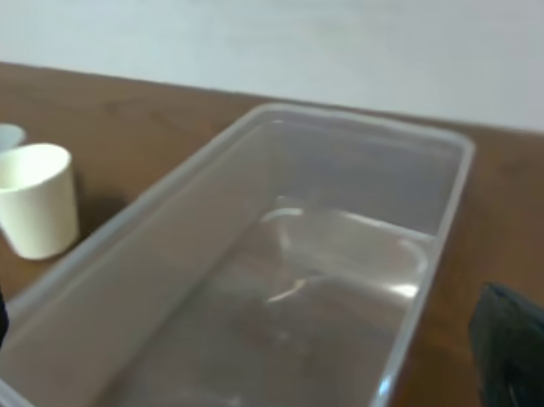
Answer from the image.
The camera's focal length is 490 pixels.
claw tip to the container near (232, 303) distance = 28.9cm
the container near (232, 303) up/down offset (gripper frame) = down 19.6cm
